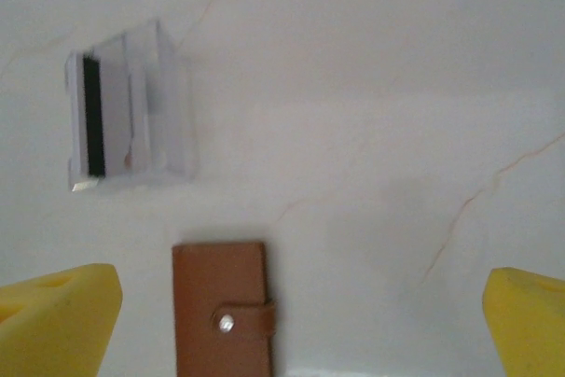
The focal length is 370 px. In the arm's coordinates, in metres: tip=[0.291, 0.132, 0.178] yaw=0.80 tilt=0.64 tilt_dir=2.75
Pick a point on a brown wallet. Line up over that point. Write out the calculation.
Brown wallet: pixel (225, 314)
Where the gripper would land: (363, 229)
Error right in the picture ≈ -0.094 m
Error up in the picture ≈ -0.060 m
Picture right, in the arm's axes = (cos(yaw), sin(yaw)) = (cos(0.80), sin(0.80)) = (0.697, 0.717)
Picture up, in the arm's axes = (-sin(yaw), cos(yaw)) = (-0.717, 0.697)
Move = error right * picture right + error up * picture up = -0.094 * (0.697, 0.717) + (-0.060) * (-0.717, 0.697) = (-0.022, -0.109) m
Target = tip + move = (0.291, 0.132) + (-0.022, -0.109) = (0.269, 0.023) m
Length of the move = sqrt((-0.022)^2 + (-0.109)^2) = 0.111 m
Lined up already (within 0.02 m)? 0.111 >= 0.02, so no
